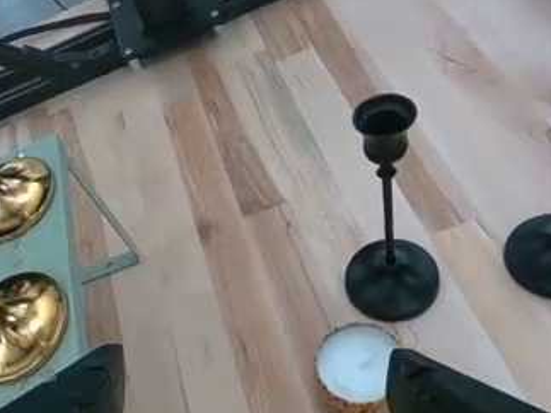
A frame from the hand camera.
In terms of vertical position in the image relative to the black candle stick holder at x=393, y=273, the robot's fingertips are further down.
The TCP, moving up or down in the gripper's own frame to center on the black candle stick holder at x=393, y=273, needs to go 86 mm down.
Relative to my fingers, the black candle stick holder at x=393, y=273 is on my right.
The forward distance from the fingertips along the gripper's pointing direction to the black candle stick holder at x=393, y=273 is 286 mm.
